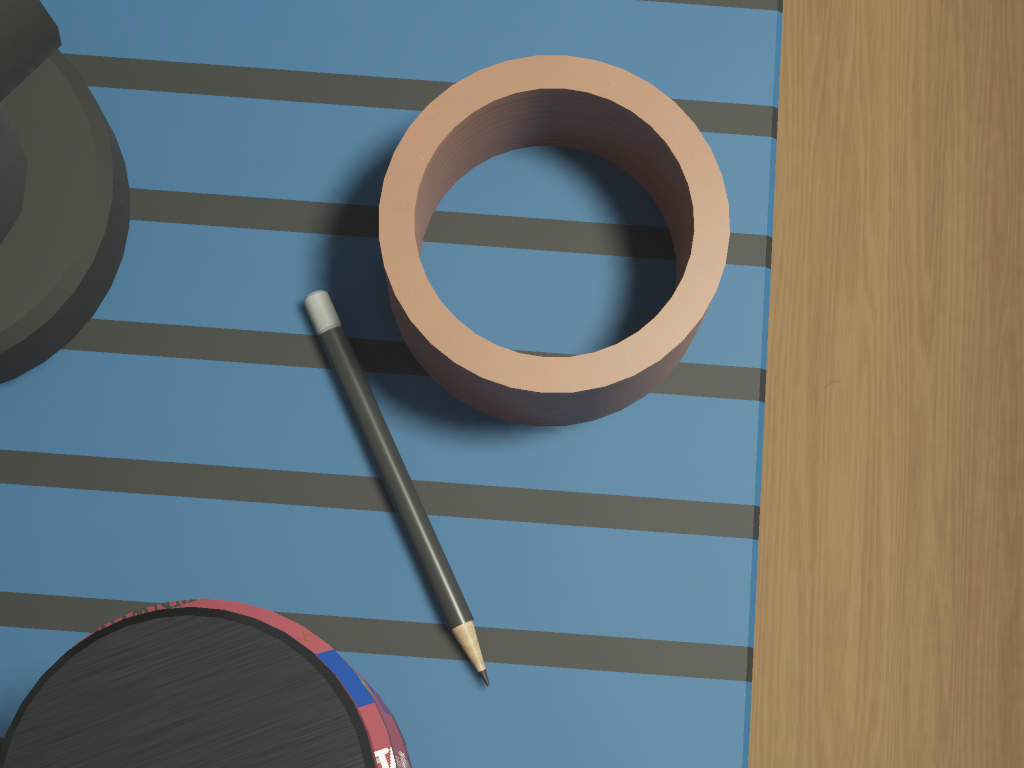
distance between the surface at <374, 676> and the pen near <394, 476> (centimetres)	5.7
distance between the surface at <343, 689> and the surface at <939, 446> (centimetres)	83.5
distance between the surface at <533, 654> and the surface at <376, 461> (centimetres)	7.1
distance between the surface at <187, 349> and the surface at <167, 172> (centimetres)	5.5
